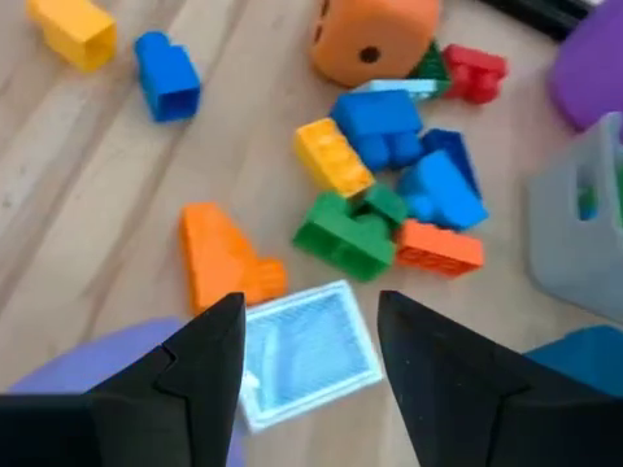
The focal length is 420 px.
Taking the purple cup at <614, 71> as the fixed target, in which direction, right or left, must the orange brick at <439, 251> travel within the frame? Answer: Right
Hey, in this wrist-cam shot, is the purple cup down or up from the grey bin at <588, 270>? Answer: Up
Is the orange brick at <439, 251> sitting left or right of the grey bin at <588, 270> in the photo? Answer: Left
